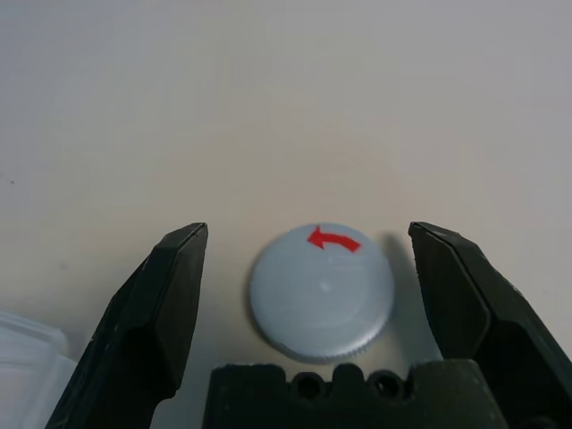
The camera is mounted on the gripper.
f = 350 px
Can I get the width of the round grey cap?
2.0 in.
